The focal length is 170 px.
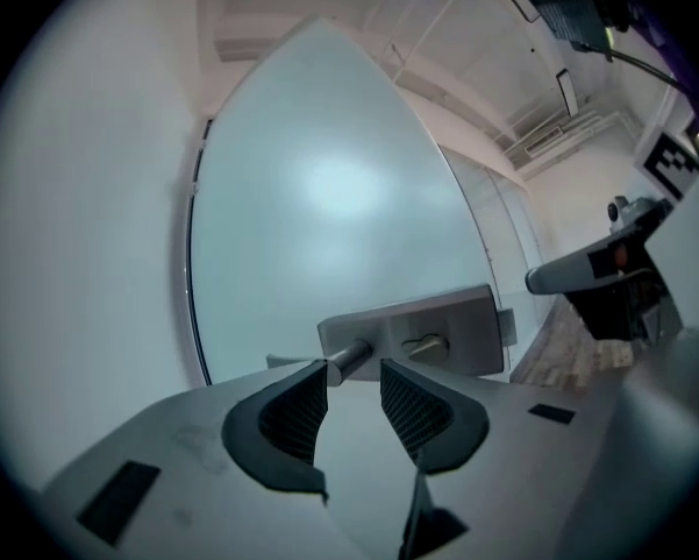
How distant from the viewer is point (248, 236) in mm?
760

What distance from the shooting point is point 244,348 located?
0.671 m

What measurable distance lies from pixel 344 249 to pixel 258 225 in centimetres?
45.1

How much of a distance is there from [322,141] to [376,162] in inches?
15.90

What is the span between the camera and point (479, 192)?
1584mm

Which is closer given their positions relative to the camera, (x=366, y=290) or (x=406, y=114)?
(x=366, y=290)

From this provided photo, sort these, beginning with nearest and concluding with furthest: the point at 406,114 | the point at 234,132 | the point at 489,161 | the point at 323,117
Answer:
the point at 234,132 → the point at 323,117 → the point at 406,114 → the point at 489,161

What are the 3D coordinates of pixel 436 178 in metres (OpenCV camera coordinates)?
(0.757, -0.882, 1.296)

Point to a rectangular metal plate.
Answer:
(427, 332)

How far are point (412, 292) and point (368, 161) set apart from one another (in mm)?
942

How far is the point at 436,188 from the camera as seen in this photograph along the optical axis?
126.5 centimetres

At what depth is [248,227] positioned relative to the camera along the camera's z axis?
0.767 m

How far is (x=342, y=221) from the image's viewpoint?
3.055ft

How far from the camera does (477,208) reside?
1458 mm

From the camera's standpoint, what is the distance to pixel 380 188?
3.478 feet

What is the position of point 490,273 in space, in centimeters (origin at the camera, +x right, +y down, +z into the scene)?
(123.7, -5.5, 129.1)

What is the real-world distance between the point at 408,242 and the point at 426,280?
256 mm
